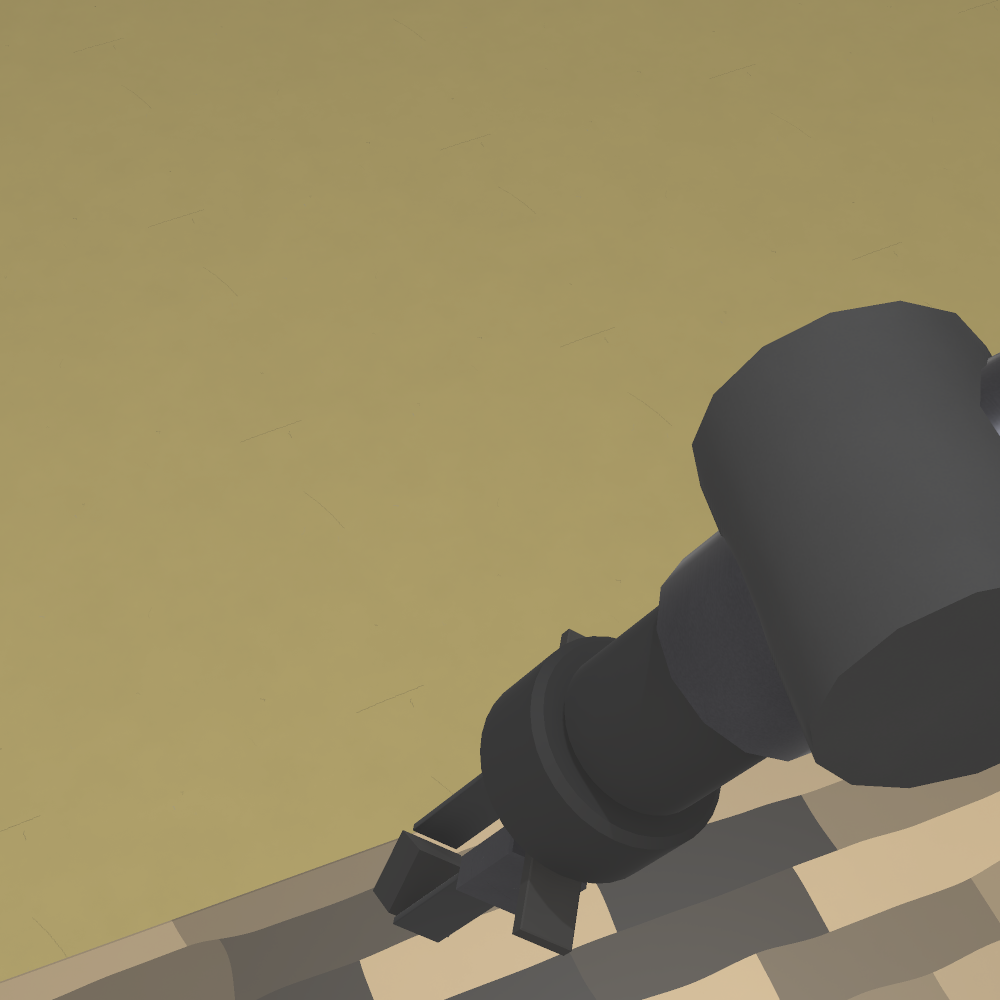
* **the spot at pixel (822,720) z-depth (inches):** 18.3
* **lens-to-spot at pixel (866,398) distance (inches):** 18.8
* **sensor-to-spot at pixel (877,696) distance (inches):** 18.2
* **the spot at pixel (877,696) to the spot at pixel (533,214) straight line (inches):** 74.2
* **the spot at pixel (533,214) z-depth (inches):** 90.6
